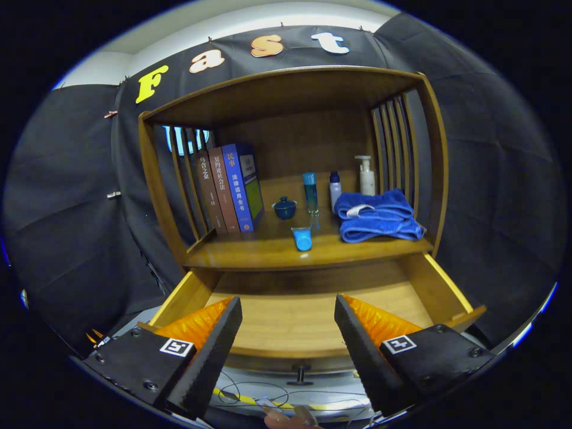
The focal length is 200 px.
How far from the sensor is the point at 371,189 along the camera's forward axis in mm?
544

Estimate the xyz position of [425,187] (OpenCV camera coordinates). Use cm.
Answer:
(65.7, -15.3, 74.7)

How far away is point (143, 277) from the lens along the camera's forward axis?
1108 millimetres

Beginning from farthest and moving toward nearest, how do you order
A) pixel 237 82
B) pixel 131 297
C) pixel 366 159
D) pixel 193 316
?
1. pixel 131 297
2. pixel 366 159
3. pixel 237 82
4. pixel 193 316

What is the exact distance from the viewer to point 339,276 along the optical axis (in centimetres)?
44.5

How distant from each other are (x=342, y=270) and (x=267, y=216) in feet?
1.02

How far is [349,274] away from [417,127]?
80.4 centimetres

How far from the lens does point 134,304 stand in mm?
1023

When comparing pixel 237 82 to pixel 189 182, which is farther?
pixel 189 182

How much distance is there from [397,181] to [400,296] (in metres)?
0.34

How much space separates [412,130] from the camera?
0.33 meters

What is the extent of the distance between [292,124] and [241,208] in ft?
1.18

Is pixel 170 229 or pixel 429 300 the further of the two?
pixel 170 229

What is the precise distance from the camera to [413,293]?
325 mm

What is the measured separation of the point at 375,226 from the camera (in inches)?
14.01

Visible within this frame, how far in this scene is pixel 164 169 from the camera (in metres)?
0.99

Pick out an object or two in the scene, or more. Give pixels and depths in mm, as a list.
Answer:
- small light-blue cup [303, 238]: 376 mm
- tall blue-green tube [310, 193]: 559 mm
- folded blue towel [377, 215]: 365 mm
- dark blue lidded cup [284, 208]: 551 mm
- countertop [271, 254]: 391 mm
- wooden drawer [438, 285]: 241 mm

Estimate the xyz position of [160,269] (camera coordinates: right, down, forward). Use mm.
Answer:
(-935, 457, 1178)
